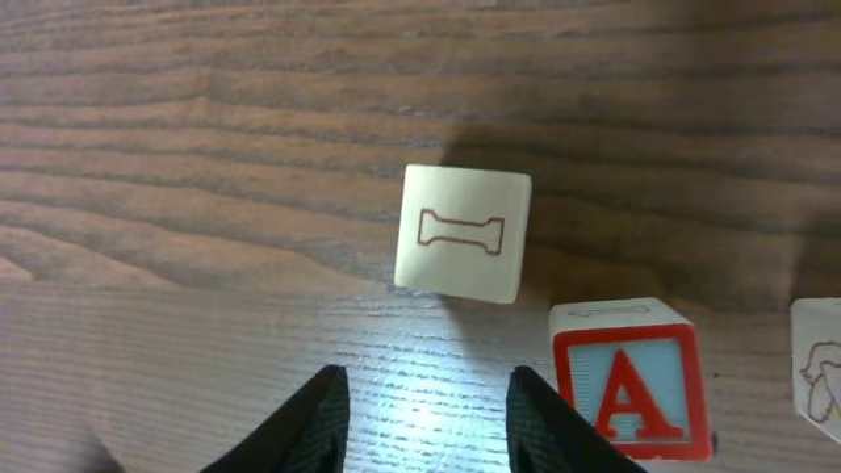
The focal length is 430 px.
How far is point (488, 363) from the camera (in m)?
0.130
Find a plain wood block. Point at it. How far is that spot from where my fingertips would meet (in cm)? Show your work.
Where the fingertips would meet: at (419, 387), depth: about 9.5 cm
Plain wood block: at (465, 204), depth: about 9.9 cm
Forward = object depth - fingertip depth = 9.9 - 9.5 = 0.4 cm
Right of the fingertips: about 1.1 cm
Down from the fingertips: about -4.1 cm
Distance = sqrt(forward^2 + right^2 + down^2) = sqrt(0.4^2 + 1.1^2 + (-4.1)^2) = 4.3 cm
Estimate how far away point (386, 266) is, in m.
0.137
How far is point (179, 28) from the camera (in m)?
0.155
